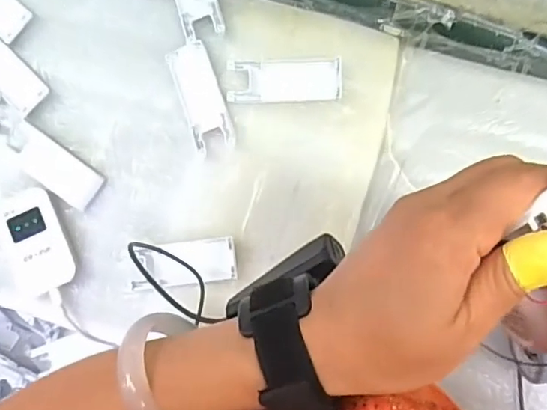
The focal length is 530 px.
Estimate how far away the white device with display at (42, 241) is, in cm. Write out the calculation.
Edges: (14, 194), (54, 288)
Real size ≈ 10.0 cm
Apparent size = sqrt((54 - 14)^2 + (288 - 194)^2) = 102 px
Distance from the camera = focal length * real size / apparent size = 530 * 10.0 / 102 = 52.0 cm
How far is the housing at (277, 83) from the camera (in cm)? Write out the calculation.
Edges: (227, 92), (342, 88)
Real size ≈ 10.8 cm
Apparent size = sqrt((342 - 227)^2 + (92 - 88)^2) = 115 px
Distance from the camera = focal length * real size / apparent size = 530 * 10.8 / 115 = 49.8 cm
